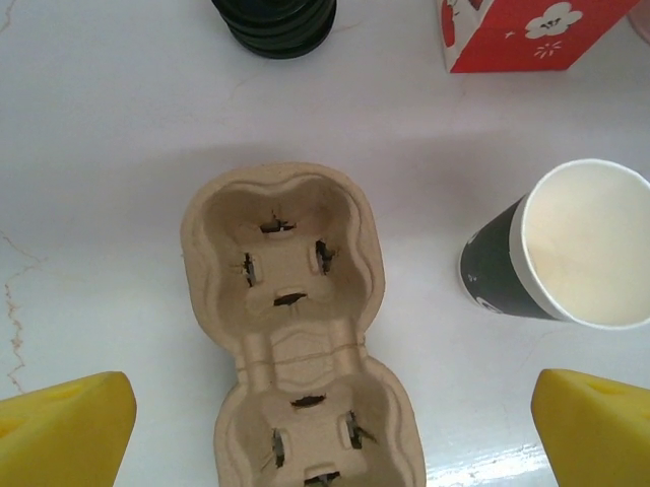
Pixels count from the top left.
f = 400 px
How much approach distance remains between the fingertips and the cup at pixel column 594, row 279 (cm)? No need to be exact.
13
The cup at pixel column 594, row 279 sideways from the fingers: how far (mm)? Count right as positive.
157
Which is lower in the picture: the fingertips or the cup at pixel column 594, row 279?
the fingertips
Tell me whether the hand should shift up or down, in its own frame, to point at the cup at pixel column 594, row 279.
down
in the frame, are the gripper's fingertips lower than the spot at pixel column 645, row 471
no
